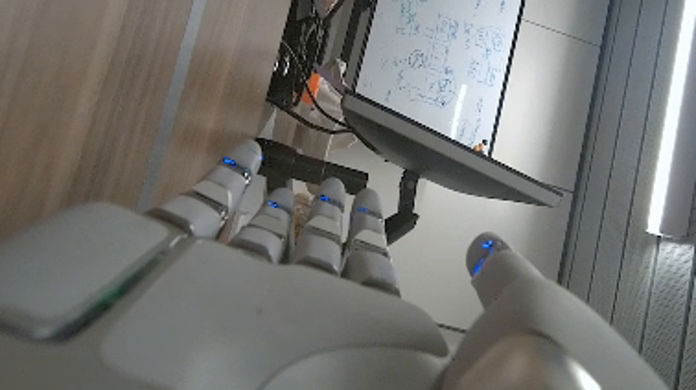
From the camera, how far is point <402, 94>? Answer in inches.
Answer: 81.1 inches or so.
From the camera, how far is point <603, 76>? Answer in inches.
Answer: 89.1 inches or so.
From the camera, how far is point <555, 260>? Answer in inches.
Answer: 92.8 inches or so.
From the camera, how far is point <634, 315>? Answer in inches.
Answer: 68.3 inches or so.
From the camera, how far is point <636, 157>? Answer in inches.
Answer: 74.4 inches or so.
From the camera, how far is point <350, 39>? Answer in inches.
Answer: 83.0 inches or so.
